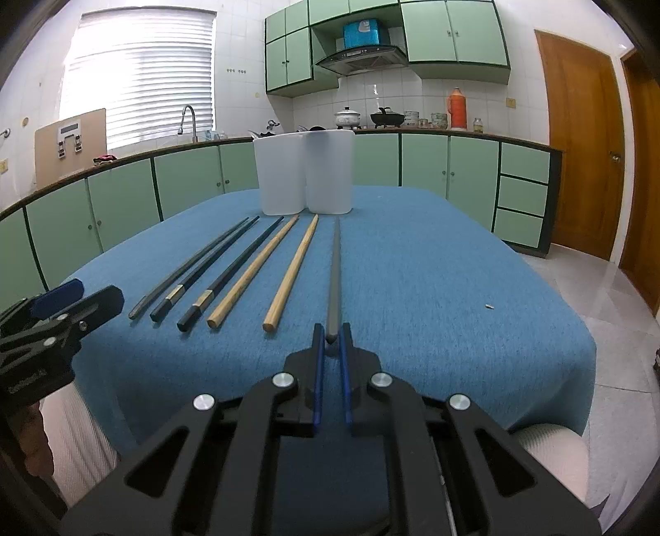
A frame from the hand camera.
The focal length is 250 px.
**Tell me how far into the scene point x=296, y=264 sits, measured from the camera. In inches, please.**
8.1 inches

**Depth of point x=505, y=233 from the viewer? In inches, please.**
57.1 inches

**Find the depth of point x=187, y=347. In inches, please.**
4.9 inches

